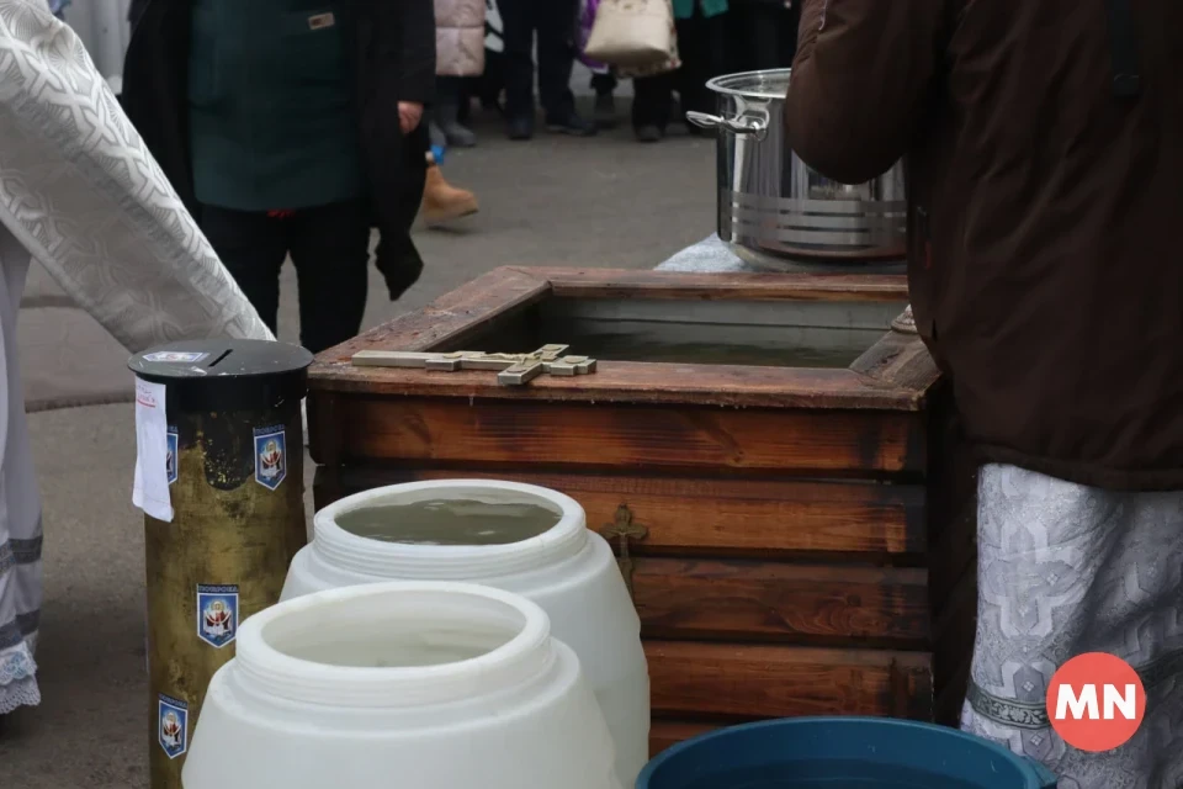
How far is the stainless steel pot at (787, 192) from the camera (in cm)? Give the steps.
Opposite edges: (707, 81), (903, 258)
Actual size ≈ 34.2 cm
Size in pixels = √((903 - 707)² + (258 - 81)²) = 264 px
Focal length ≈ 3040 px
Depth = focal length · actual size / size in pixels = 3040 · 34.2 / 264 = 393.8 cm
